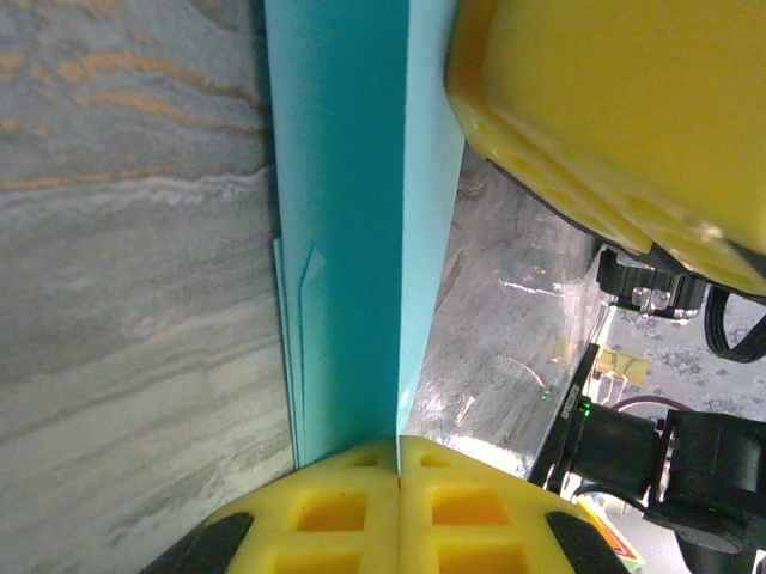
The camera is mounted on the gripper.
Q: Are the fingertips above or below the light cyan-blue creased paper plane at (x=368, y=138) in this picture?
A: below
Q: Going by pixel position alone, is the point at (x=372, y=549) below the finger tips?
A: yes
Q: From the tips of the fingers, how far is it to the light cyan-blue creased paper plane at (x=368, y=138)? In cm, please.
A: approximately 6 cm
